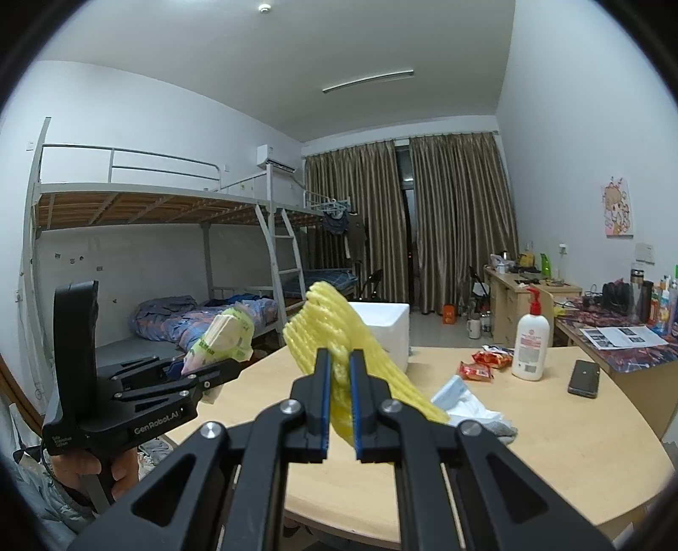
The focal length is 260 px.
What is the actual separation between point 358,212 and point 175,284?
265.8 cm

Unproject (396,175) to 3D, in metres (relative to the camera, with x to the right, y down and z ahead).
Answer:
(0.821, -1.613, 3.408)

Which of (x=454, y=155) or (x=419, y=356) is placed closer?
(x=419, y=356)

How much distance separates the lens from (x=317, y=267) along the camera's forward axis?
412.8 cm

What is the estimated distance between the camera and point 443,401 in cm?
35.7

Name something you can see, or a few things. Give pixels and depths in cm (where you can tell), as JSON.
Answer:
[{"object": "cluttered desk", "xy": [615, 339]}, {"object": "yellow foam fruit net", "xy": [339, 335]}, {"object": "tissue pack", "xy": [225, 335]}, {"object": "table", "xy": [530, 445], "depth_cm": 23.3}]

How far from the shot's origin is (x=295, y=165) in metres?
3.81

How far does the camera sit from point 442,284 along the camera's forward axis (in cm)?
328.4

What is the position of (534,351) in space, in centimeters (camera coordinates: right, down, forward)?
(36.8, 11.7, 37.7)

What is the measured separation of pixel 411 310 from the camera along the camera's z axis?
373.1 centimetres

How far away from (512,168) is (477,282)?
159.6cm

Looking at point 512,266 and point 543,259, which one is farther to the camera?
point 512,266

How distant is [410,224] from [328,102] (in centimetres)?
208.0

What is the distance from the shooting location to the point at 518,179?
7.797 feet

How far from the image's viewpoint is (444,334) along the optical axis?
2.67 metres

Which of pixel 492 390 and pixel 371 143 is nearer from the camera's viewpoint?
pixel 492 390

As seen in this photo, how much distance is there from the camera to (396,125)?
3.28 m

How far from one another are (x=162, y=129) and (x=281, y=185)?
200.1 cm
